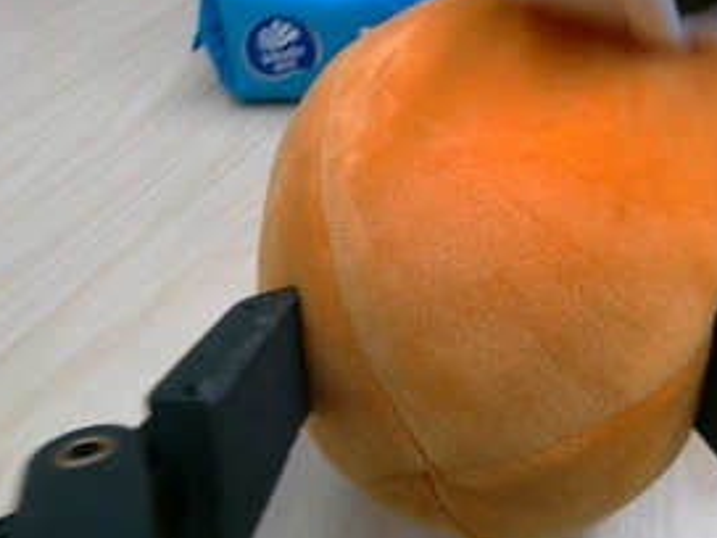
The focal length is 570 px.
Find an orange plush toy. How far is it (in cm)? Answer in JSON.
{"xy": [549, 180], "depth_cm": 7.5}
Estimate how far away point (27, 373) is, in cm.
18.3
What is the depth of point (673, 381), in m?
0.079
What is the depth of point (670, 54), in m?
0.081
